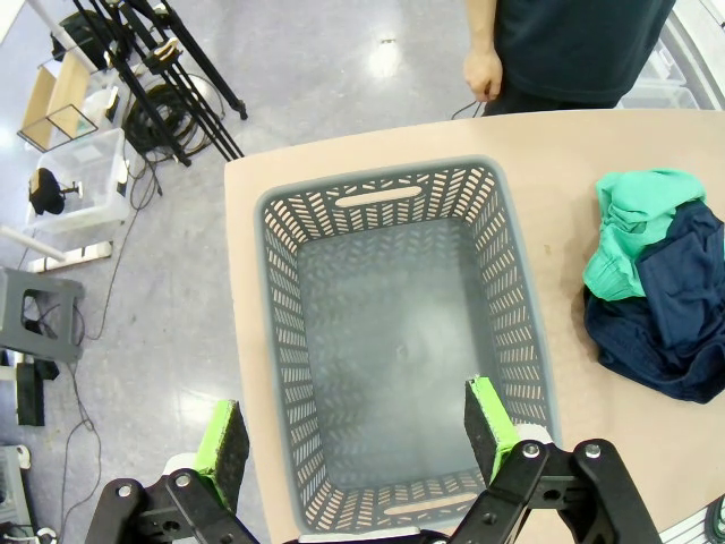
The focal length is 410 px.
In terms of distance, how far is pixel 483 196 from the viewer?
0.386 metres

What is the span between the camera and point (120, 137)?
1.394 m

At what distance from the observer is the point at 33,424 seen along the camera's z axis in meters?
1.239

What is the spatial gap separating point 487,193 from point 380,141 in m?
0.178

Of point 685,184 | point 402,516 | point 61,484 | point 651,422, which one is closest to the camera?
point 402,516

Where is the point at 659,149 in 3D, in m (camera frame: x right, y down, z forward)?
(0.441, -0.188, 0.472)

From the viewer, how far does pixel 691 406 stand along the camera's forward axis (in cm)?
39.2

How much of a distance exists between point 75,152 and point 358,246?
5.562 ft

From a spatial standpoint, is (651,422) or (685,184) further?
(651,422)

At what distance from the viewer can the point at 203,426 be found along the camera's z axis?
1268 mm

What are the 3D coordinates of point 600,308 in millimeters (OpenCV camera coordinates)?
(267, 37, 403)

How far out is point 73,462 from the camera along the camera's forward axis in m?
1.255

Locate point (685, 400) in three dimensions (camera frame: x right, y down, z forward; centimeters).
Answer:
(41.2, 15.8, 38.5)

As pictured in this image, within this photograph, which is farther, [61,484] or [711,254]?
[61,484]

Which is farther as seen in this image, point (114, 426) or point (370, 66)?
point (370, 66)

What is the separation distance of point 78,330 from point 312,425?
1.483 m

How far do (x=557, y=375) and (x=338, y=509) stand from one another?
0.277 m

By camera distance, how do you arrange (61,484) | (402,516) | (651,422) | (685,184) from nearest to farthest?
(402,516)
(685,184)
(651,422)
(61,484)

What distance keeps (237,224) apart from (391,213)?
190 mm

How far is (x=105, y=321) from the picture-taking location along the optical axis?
1.379 meters

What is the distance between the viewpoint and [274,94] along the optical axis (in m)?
1.541

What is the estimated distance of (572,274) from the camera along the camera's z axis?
0.441 m

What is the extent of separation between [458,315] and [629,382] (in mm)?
235
